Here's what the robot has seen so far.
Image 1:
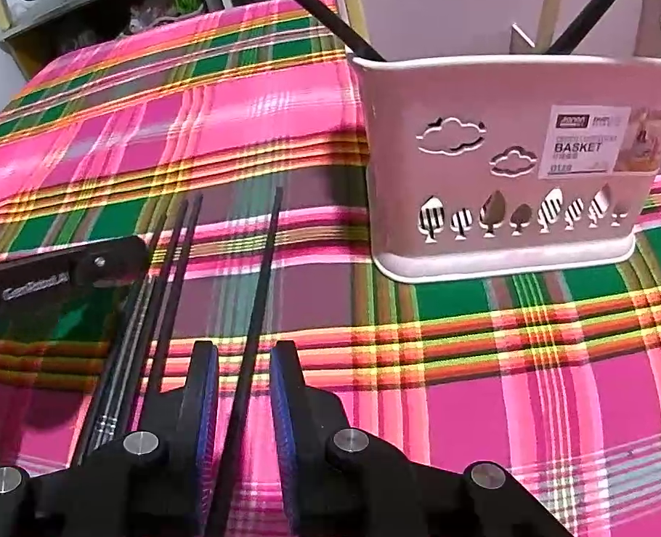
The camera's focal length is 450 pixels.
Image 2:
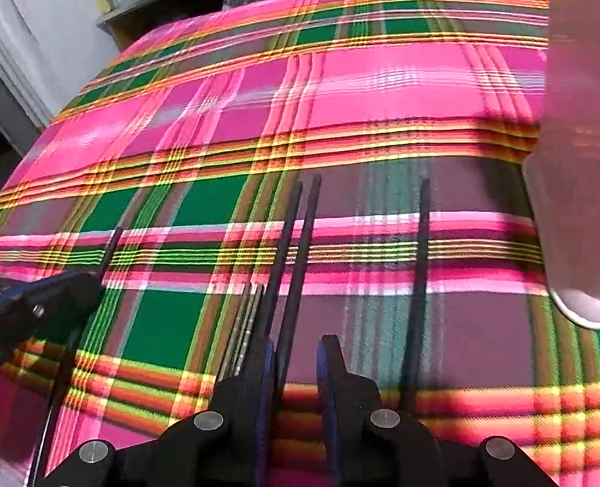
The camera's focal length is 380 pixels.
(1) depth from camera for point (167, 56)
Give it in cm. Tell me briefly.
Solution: Point (167, 56) sits about 39.3 centimeters away.
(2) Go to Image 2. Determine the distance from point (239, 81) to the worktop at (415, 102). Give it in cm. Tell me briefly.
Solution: About 14.8 centimeters.
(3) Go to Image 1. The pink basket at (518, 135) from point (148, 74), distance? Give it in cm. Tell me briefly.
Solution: Somewhere around 39.7 centimeters.
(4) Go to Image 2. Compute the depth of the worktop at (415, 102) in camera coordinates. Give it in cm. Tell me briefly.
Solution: The worktop at (415, 102) sits about 20.8 centimeters away.
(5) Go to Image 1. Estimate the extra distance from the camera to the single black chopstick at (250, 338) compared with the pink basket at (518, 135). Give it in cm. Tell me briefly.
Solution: About 5.5 centimeters.
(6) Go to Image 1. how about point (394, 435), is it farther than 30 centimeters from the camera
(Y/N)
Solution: N.
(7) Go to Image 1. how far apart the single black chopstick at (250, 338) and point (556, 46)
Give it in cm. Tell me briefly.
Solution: Best guess: 17.9 centimeters.
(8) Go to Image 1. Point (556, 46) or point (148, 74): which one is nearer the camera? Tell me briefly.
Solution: Point (556, 46) is closer to the camera.
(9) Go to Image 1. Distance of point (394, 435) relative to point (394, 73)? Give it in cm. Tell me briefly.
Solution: It's about 13.3 centimeters.
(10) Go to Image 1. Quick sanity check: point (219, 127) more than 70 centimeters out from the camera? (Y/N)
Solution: N.
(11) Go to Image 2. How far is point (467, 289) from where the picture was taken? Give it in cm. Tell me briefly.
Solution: Looks like 13.3 centimeters.
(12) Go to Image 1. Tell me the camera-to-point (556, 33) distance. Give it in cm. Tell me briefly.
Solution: Around 15.8 centimeters.
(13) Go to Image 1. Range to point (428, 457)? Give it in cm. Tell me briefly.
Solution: About 16.3 centimeters.
